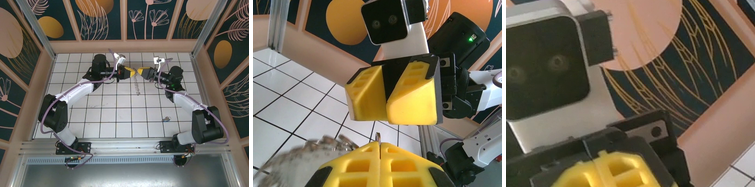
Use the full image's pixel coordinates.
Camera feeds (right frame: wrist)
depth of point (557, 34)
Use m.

0.157 m

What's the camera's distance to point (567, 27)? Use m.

0.157 m

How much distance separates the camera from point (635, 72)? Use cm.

78.8 cm

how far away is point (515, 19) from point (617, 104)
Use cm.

63.3 cm

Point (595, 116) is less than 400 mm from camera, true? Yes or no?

Yes

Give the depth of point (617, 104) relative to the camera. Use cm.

78.5 cm

